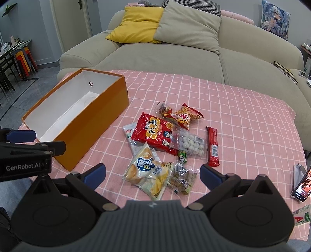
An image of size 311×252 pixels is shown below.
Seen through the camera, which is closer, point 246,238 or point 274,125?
point 246,238

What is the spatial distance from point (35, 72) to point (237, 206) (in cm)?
305.1

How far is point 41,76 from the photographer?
1.675 m

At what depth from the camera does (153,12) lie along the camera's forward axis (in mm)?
852

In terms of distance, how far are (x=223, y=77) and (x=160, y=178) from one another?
0.621m

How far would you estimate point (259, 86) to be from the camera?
1.930 ft

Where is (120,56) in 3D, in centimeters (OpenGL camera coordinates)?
(-19.9, 45.5, -78.6)

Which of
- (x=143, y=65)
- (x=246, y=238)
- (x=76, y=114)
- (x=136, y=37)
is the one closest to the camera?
(x=246, y=238)

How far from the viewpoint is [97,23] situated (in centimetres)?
213.0

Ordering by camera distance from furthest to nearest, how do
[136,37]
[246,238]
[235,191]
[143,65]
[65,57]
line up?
[136,37] > [65,57] > [143,65] > [235,191] > [246,238]

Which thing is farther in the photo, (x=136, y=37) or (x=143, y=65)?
(x=136, y=37)

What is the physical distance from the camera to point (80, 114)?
0.311 m

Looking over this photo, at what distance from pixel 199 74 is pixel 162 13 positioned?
0.675m

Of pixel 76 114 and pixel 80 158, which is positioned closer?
pixel 80 158

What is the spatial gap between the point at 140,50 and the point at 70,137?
0.729 m

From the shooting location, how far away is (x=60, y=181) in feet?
0.254

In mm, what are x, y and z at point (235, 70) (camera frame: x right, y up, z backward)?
(458, 338, -670)

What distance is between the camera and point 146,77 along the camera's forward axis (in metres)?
0.605

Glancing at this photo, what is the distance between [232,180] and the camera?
79mm

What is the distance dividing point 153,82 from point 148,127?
0.284 meters

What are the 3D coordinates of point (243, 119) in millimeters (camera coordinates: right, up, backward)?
(315, 41, -437)

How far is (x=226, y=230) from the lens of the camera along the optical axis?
39mm

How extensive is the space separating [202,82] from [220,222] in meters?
0.634
